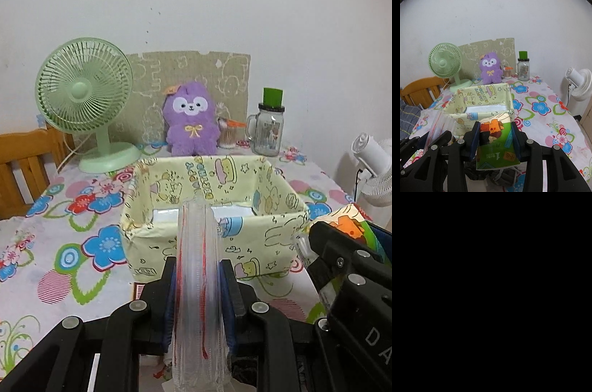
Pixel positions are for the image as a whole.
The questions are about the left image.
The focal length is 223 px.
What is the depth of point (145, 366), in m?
0.173
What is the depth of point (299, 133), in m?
0.695
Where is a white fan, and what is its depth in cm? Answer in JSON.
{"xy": [385, 171], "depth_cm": 57.9}
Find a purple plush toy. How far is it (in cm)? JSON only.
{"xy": [192, 117], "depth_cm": 52.5}
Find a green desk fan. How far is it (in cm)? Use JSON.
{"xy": [85, 99], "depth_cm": 36.2}
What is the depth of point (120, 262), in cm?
28.2
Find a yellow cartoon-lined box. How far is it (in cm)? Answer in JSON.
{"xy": [270, 247], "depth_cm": 22.6}
